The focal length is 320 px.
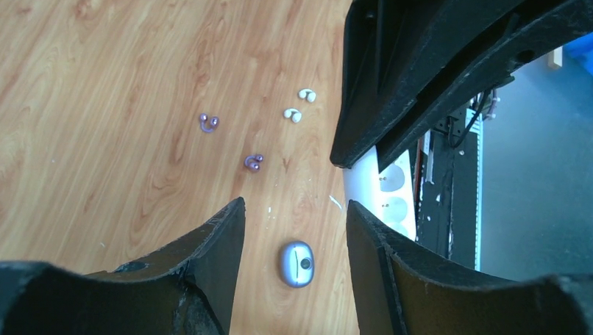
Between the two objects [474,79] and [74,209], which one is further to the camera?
[74,209]

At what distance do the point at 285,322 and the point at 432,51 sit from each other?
417mm

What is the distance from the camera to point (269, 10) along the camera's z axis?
56.0cm

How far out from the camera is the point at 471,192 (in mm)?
577

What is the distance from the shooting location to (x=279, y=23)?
55.8cm

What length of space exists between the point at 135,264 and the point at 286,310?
40.5 centimetres

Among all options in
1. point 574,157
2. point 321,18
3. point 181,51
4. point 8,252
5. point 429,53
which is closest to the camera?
point 429,53

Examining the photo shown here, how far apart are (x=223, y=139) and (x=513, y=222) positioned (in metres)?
0.545

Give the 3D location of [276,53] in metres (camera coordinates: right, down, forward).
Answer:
(-0.034, -0.194, 0.541)

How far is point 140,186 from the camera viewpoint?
42.9cm

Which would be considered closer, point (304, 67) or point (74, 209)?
point (74, 209)

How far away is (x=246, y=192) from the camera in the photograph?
0.467m

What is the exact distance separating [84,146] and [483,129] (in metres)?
0.684

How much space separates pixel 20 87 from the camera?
1.373 feet

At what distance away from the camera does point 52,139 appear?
0.414m

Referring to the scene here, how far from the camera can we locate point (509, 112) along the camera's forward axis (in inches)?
25.95

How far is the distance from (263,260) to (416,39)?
15.13 inches

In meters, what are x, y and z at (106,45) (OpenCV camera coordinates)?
(-0.278, -0.180, 0.464)

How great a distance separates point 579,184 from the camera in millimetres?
662

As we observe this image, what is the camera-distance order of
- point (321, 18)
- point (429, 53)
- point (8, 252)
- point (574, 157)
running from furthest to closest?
point (574, 157) > point (321, 18) > point (8, 252) > point (429, 53)

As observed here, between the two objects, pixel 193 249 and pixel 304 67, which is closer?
pixel 193 249

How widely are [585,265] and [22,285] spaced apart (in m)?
0.843

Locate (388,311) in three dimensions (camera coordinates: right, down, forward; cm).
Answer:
(2.3, 3.7, 8.0)
